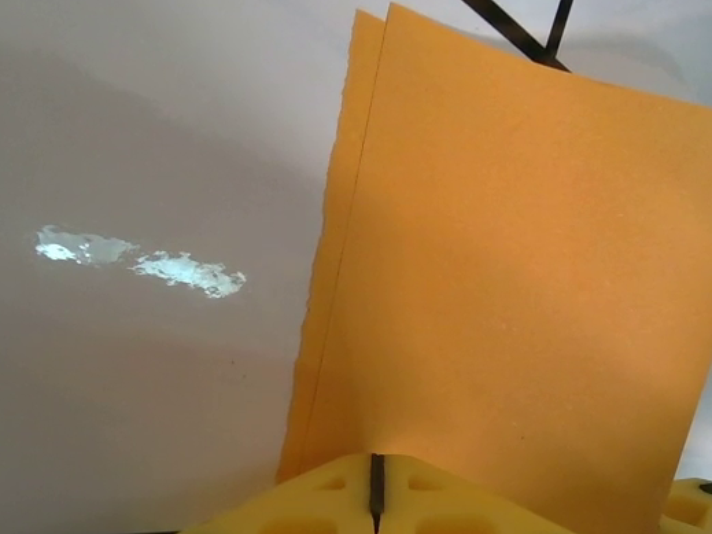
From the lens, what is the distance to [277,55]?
0.078 metres

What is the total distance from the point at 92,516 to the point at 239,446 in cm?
2.2

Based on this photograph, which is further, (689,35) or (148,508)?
(689,35)

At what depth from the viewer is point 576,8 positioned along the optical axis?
0.373ft

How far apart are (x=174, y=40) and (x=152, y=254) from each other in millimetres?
27

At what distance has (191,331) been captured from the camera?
0.077 metres

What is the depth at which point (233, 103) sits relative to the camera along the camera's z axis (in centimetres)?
7.5

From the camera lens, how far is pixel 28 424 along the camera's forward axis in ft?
0.220

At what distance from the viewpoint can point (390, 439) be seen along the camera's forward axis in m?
0.101

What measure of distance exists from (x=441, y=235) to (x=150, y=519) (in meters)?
0.065

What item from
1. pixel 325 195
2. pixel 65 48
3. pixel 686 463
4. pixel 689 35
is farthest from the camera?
pixel 686 463

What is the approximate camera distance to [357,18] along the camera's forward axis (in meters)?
0.084

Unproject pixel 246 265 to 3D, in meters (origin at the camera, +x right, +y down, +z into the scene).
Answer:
(-0.016, 0.000, 0.080)

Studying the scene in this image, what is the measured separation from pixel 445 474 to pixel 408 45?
68 millimetres

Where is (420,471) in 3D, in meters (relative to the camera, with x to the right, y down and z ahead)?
(0.010, 0.031, 0.082)

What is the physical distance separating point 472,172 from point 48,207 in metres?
0.067

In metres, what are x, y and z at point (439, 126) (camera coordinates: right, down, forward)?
(0.014, -0.024, 0.093)

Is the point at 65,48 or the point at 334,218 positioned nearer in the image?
the point at 65,48

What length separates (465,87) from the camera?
0.310 ft

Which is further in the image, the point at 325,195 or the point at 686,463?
the point at 686,463

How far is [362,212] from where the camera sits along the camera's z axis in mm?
90

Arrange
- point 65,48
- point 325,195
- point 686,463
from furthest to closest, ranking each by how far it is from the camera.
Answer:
point 686,463, point 325,195, point 65,48
